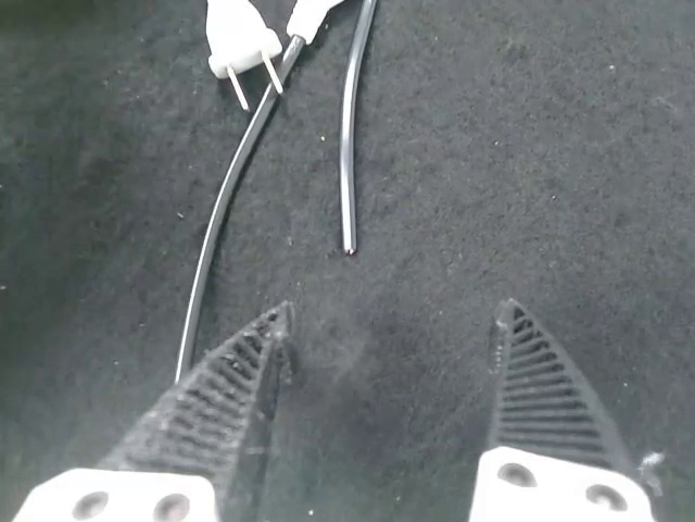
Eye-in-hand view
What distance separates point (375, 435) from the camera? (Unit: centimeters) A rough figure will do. Roughly 16 centimeters.
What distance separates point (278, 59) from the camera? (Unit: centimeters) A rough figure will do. Roughly 17 centimeters.
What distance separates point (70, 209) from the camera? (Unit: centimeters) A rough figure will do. Roughly 16 centimeters.
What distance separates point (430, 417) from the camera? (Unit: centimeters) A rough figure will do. Roughly 16 centimeters.
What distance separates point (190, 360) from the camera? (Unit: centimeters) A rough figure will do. Roughly 15 centimeters.
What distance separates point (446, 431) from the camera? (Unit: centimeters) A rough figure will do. Roughly 16 centimeters.
